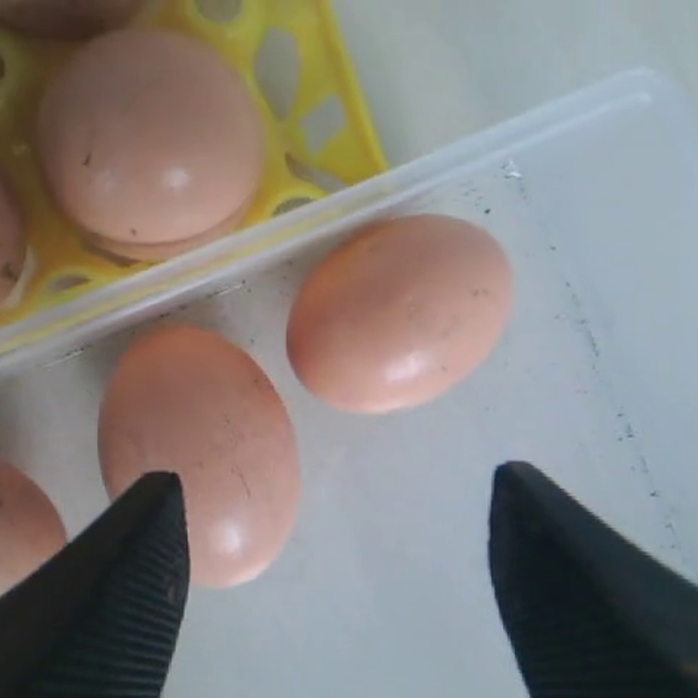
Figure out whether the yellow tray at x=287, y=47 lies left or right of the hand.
Left.
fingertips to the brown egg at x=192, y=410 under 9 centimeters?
Yes.
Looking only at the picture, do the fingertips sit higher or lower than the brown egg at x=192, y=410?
Lower.
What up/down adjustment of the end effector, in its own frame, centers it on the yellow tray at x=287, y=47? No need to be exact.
Up: 3 inches.
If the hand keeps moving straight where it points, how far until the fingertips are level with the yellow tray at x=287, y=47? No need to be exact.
3 inches.
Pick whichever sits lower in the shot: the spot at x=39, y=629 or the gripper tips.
The spot at x=39, y=629.
